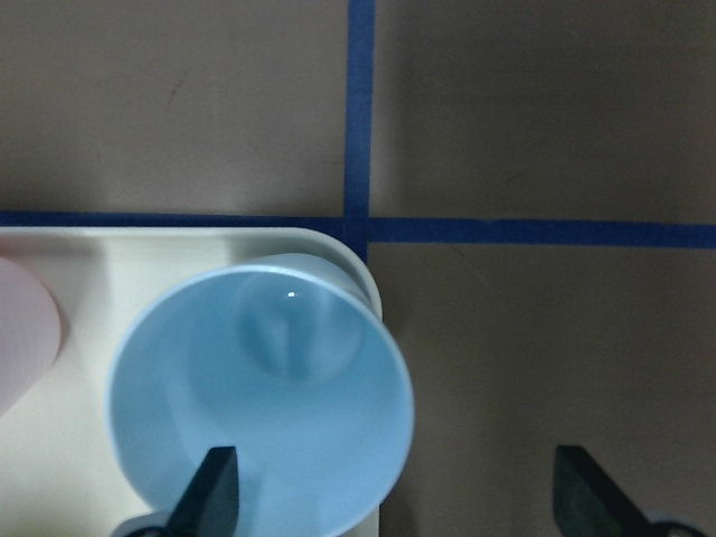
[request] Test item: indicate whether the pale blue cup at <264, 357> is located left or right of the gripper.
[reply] Left.
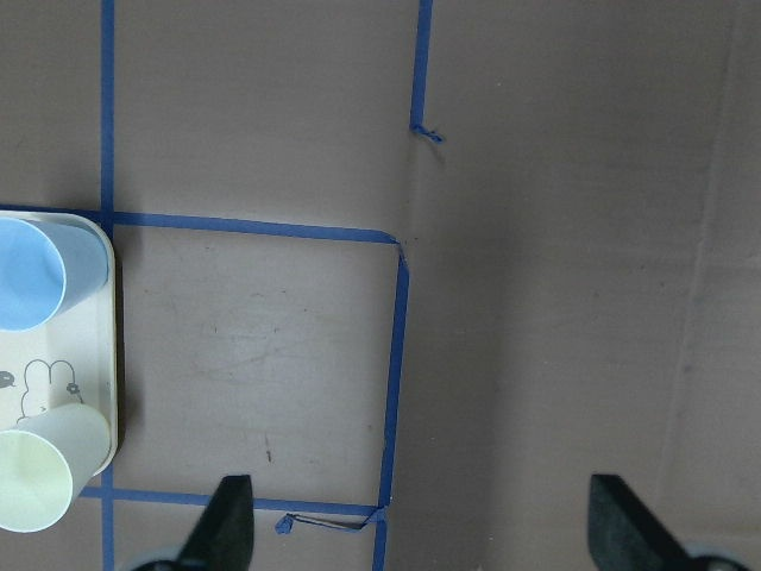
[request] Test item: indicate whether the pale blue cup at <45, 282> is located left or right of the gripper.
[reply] Left.
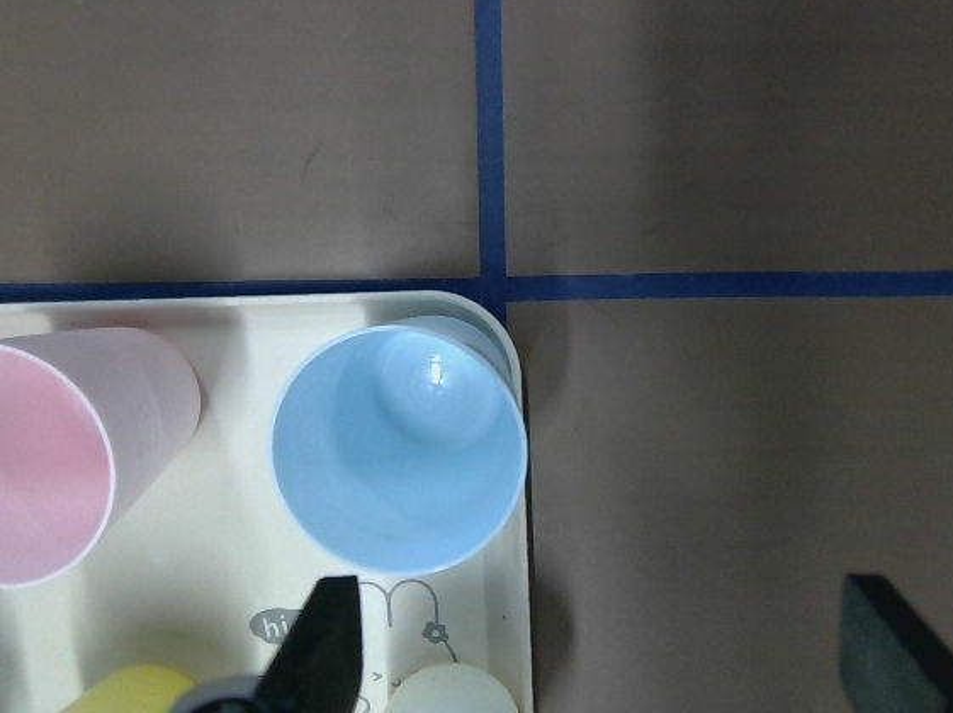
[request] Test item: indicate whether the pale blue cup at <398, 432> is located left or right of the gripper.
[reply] Left.
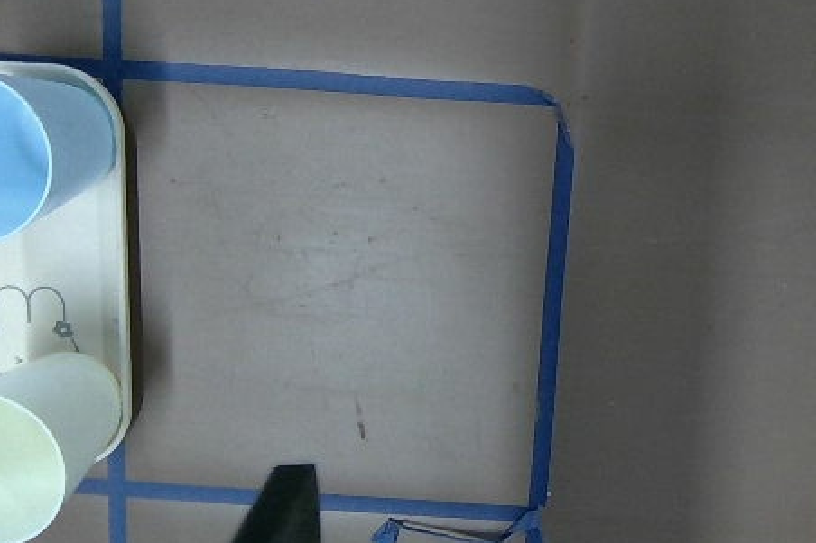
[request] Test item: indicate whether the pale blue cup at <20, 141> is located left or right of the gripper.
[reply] Left.
